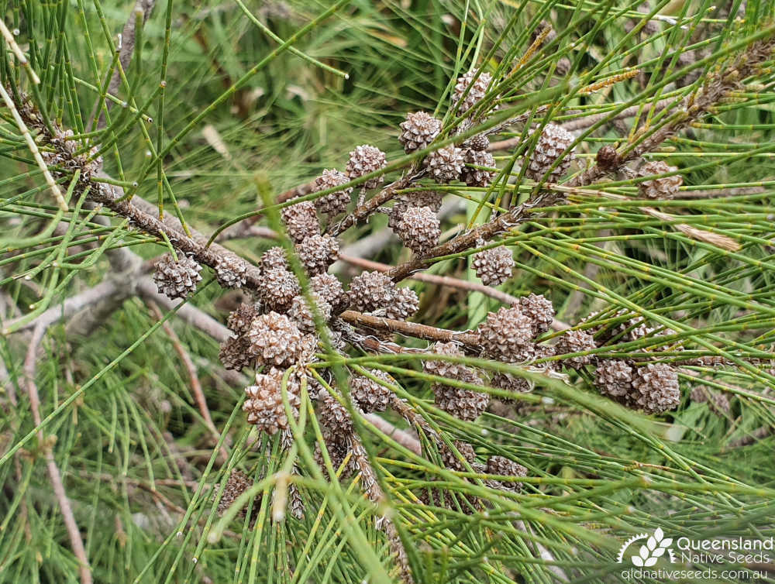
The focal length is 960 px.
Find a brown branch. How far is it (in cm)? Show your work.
Location: (411, 329)
Opposite edges: (339, 315), (477, 341)
Size in pixels = sqrt((477 - 339)^2 + (341 - 315)^2) = 140 px
Actual size: about 3.7 cm
Depth = focal length * actual size / size in pixels = 960 * 3.7 / 140 = 25.4 cm
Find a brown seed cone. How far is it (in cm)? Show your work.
Location: (268, 403)
Opposite edges: (263, 373), (273, 434)
Size in pixels = sqrt((273 - 263)^2 + (434 - 373)^2) = 62 px
Actual size: about 1.4 cm
Depth = focal length * actual size / size in pixels = 960 * 1.4 / 62 = 21.7 cm
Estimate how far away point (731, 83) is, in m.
0.223
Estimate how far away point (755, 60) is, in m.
0.222
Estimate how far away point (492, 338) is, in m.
0.240
